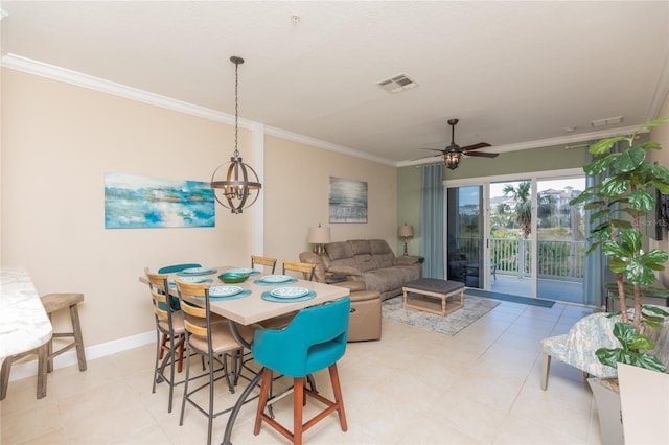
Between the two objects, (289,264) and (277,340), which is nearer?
(277,340)

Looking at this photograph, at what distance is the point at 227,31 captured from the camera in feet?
7.46

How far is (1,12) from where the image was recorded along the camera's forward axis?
204 centimetres

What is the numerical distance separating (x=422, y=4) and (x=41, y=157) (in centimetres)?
343

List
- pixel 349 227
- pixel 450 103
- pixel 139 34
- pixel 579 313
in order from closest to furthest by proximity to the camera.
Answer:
pixel 139 34 → pixel 450 103 → pixel 579 313 → pixel 349 227

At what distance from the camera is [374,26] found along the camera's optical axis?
2.21 m

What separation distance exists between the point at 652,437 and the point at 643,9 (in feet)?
8.31

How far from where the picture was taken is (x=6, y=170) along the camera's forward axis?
260 centimetres

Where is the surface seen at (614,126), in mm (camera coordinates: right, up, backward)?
(4073, 1393, -4426)

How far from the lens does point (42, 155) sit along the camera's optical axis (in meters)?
2.76

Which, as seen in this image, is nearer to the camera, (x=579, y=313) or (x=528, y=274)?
(x=579, y=313)

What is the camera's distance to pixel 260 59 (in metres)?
2.64

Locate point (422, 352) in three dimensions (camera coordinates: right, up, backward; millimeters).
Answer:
(930, -1370, -3197)

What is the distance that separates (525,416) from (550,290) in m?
4.16

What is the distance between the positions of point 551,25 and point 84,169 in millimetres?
4191

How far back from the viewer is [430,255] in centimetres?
649

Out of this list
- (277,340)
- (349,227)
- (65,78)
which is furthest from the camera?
(349,227)

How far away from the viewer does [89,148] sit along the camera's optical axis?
301 centimetres

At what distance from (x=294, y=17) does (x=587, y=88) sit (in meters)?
3.12

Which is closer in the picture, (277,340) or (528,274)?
(277,340)

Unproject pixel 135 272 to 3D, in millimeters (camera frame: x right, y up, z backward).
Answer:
(-2169, -541, -3309)

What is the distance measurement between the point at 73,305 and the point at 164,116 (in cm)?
216

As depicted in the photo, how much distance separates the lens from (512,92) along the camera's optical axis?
10.8ft
